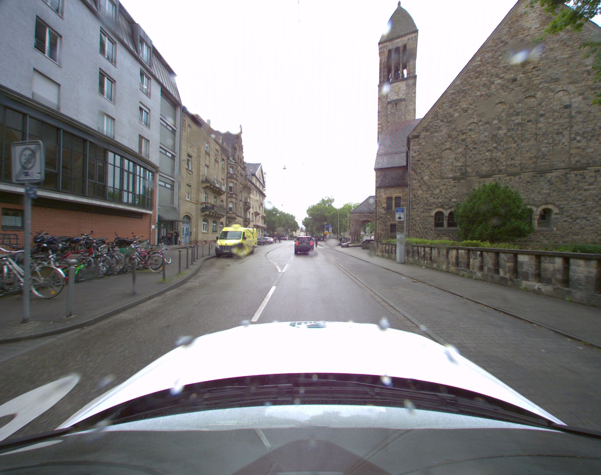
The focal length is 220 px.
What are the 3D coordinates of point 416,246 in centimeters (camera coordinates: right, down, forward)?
(599, 56, 1202)

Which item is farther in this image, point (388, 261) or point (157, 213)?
point (157, 213)

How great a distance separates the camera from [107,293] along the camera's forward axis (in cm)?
559

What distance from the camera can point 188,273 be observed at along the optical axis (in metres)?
8.95

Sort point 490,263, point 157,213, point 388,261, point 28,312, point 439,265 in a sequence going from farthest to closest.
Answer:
point 157,213 > point 388,261 > point 439,265 > point 490,263 > point 28,312

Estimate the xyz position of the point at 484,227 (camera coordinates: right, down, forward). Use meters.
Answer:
(12.77, -0.61, 15.94)

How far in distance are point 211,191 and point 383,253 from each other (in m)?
26.1

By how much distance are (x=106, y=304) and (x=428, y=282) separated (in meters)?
8.70

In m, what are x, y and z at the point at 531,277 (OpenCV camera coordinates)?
(6.02, 1.08, 5.97)

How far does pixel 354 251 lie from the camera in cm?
2345

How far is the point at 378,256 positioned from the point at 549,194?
13.3 meters

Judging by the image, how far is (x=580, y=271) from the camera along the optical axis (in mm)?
4917

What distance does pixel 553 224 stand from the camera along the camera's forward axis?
16.6 m

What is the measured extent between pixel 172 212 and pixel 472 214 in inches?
1100

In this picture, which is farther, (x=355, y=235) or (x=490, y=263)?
(x=355, y=235)

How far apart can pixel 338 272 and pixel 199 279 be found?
559 centimetres

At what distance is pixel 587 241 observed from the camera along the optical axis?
51.9 feet

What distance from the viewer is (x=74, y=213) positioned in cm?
1363

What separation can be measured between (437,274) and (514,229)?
11.5 meters

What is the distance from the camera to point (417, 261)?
39.1 ft

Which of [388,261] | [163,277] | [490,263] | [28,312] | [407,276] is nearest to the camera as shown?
[28,312]

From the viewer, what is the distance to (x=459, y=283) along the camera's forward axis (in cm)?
715

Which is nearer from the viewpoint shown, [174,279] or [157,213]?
[174,279]
